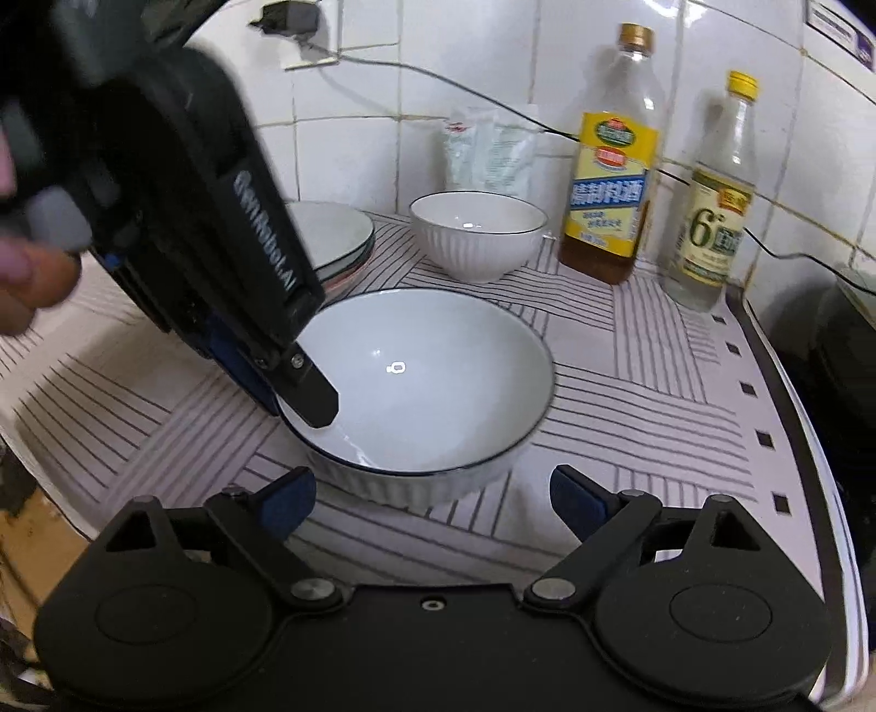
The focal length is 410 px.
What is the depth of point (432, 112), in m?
0.39
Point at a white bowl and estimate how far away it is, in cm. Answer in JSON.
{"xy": [479, 236], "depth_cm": 28.6}
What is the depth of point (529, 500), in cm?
17.8
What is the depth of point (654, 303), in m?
0.34
